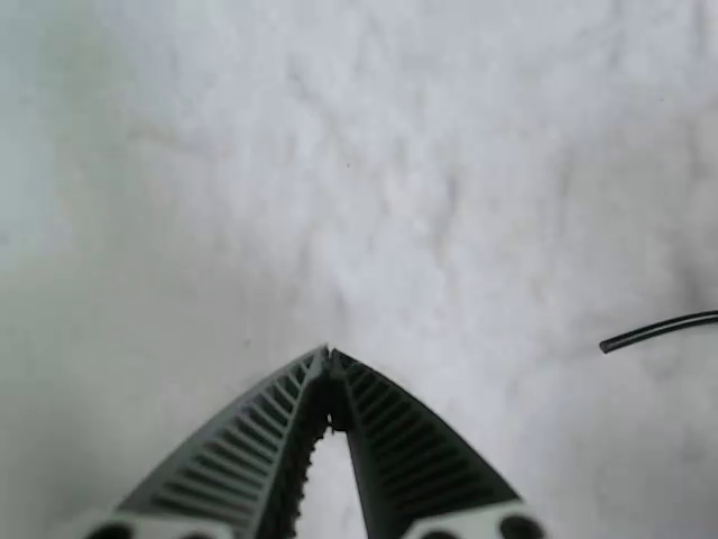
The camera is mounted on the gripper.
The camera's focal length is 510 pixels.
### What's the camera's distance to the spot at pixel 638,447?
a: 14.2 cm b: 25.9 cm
a

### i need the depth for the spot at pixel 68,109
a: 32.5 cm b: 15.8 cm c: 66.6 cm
b

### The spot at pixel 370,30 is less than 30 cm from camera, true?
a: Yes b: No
a

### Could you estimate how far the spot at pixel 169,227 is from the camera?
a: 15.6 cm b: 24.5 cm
a

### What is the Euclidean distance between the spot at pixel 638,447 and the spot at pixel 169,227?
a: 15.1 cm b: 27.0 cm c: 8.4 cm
a

